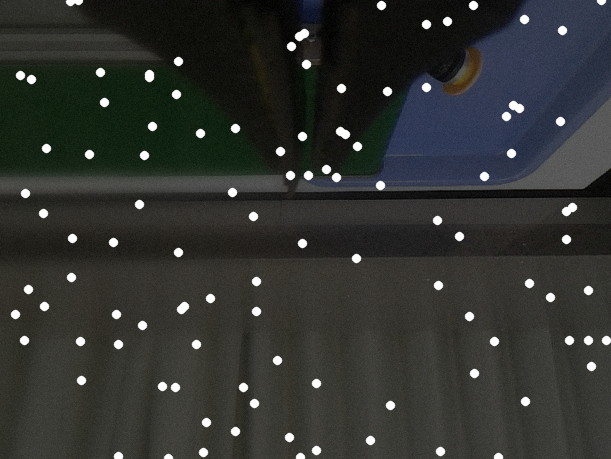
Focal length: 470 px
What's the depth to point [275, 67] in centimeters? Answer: 7.4cm.
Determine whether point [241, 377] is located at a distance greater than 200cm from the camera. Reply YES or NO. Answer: NO.
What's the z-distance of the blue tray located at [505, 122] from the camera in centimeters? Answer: 48.8cm.
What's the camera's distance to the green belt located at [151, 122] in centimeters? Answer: 35.9cm.
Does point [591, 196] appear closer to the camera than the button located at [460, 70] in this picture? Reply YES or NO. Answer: NO.
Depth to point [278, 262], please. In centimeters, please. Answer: 61.8cm.
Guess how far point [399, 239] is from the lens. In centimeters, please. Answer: 62.2cm.
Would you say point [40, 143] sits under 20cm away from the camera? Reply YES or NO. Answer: NO.
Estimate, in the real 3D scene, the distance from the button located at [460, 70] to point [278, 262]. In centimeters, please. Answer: 33.3cm.
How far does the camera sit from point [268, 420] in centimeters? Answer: 113.0cm.
